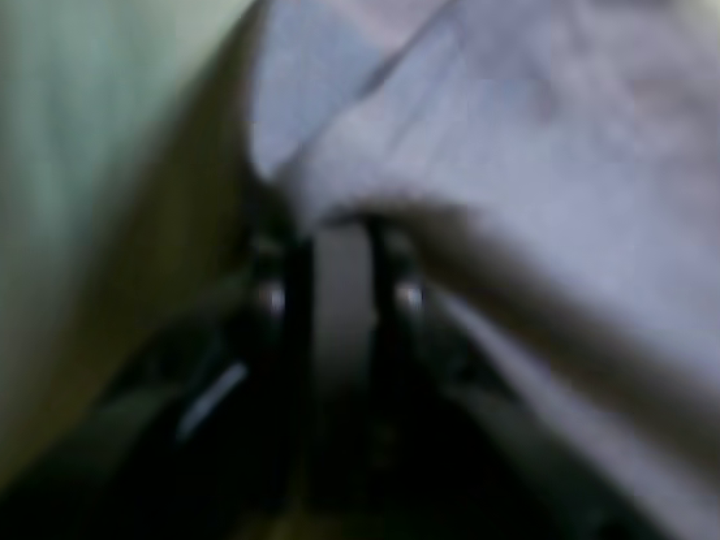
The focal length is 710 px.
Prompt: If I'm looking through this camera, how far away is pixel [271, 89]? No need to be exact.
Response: 10 inches

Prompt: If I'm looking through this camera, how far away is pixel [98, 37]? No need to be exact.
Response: 9 inches

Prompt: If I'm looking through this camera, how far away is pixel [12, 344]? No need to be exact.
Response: 8 inches

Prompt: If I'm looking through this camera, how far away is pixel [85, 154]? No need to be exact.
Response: 9 inches

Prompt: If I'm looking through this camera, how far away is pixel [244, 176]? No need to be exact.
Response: 9 inches

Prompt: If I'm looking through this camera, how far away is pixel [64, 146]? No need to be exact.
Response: 9 inches

